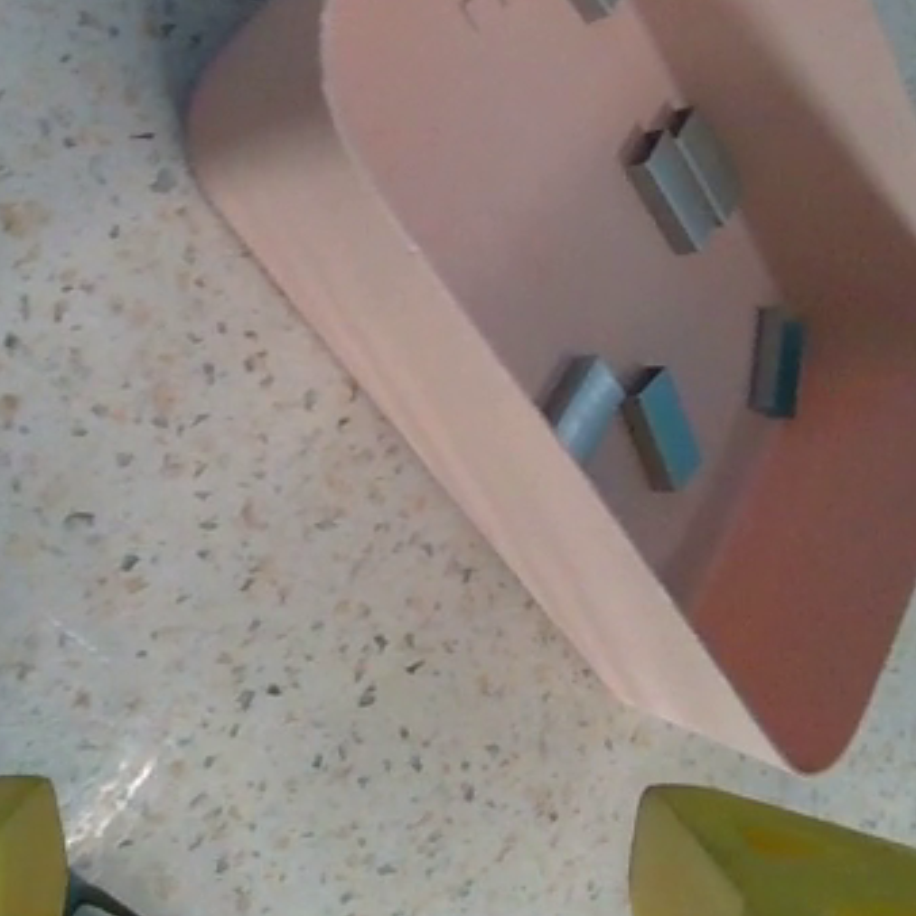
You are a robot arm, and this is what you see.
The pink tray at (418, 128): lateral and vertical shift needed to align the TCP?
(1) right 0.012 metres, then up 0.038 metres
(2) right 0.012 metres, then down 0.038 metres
1
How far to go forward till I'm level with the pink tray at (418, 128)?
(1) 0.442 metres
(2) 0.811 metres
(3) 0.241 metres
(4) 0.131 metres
4
